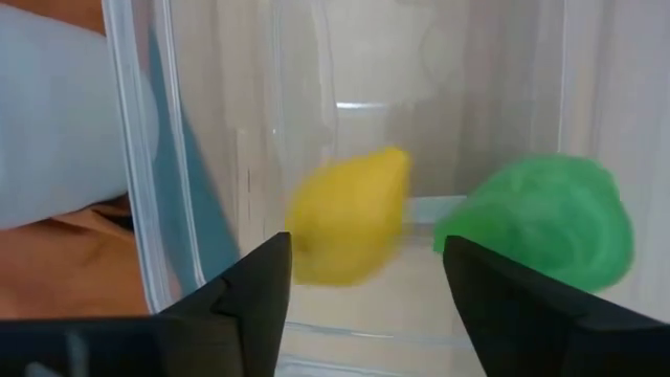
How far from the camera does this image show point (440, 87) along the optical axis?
146 millimetres

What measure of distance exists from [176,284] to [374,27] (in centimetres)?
16.7

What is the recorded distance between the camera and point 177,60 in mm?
174

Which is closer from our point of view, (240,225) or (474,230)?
(474,230)

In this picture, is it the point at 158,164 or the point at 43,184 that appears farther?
the point at 158,164

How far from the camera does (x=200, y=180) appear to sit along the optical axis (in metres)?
0.180

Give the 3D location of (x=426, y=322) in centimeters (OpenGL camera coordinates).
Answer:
(4.5, -6.2, -16.3)

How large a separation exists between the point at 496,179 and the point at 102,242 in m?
0.201

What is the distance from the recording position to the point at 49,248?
0.193m

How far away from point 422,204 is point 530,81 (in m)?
0.067

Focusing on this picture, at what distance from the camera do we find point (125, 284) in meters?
0.194

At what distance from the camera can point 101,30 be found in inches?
6.98

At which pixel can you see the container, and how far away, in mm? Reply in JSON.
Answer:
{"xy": [188, 158], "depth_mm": 180}

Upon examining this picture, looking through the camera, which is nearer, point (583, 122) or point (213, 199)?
point (583, 122)

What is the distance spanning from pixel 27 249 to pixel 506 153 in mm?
257

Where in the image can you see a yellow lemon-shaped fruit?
(350, 218)

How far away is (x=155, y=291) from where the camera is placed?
0.614 ft

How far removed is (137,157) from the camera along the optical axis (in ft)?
0.571

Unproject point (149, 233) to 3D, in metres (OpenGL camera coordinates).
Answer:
(-0.099, -0.022, -0.185)
